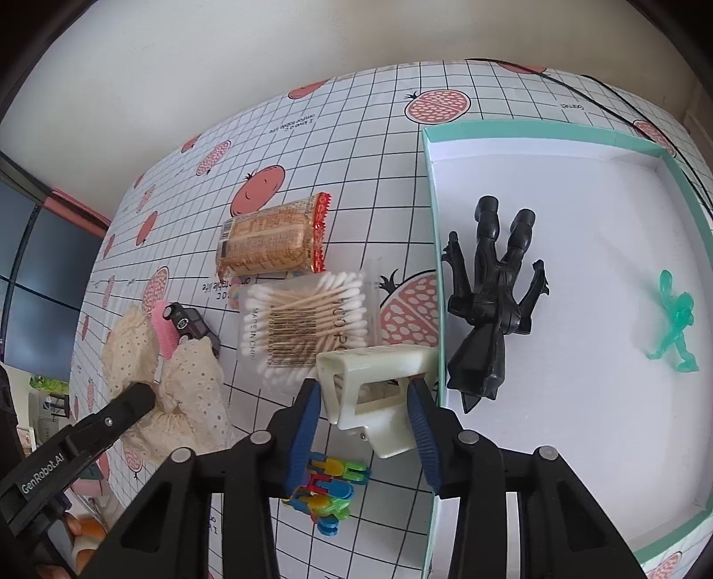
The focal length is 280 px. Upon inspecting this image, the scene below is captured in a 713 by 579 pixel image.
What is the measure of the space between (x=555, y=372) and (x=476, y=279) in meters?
0.067

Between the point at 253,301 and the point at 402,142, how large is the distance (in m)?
0.174

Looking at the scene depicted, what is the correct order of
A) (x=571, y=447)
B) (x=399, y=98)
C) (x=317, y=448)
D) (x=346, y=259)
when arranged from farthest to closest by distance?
(x=399, y=98) → (x=346, y=259) → (x=317, y=448) → (x=571, y=447)

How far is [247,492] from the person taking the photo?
0.175 feet

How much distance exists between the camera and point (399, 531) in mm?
123

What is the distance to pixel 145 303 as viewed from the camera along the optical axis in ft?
0.915

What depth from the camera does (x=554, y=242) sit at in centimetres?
13.3

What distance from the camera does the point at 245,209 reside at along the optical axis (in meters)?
0.242

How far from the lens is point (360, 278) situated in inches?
6.10

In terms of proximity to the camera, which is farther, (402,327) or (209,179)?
(209,179)

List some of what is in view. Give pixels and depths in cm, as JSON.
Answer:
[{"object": "box", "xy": [579, 311], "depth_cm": 11.9}, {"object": "white clip", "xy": [379, 383], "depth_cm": 11.4}]

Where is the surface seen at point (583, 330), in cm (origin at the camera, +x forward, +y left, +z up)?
(11.6, -12.3, -0.9)

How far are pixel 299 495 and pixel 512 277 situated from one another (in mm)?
154

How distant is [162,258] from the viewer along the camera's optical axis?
0.288 m

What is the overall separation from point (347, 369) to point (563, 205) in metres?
0.170

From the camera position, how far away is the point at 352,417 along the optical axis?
111 millimetres

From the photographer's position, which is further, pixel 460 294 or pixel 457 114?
pixel 457 114

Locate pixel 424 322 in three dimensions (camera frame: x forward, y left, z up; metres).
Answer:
(0.154, -0.036, -0.005)
